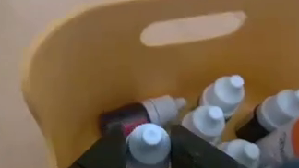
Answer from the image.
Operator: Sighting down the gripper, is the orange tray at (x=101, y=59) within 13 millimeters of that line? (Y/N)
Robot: N.
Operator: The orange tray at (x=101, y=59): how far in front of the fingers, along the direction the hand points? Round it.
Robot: 0.03 meters.
